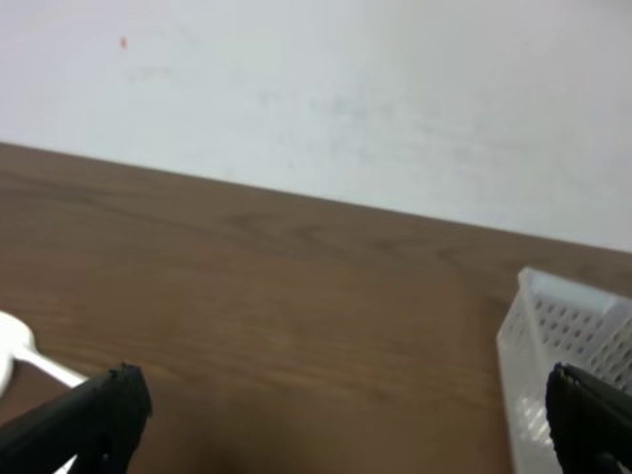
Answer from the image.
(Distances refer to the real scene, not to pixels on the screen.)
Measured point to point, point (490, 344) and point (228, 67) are 46 centimeters apart.
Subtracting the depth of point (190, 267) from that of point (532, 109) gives 11 centimeters.
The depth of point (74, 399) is 8 centimeters.
